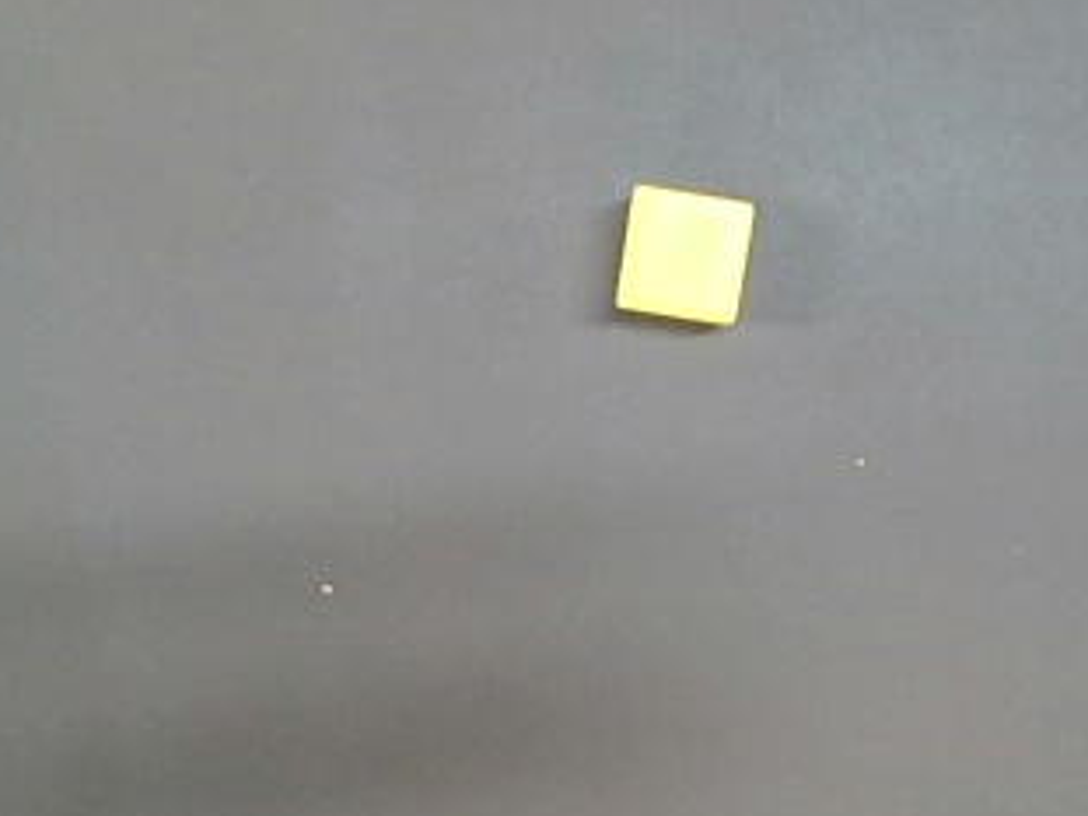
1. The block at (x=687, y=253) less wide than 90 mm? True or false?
True.
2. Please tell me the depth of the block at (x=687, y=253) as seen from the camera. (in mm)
537 mm.
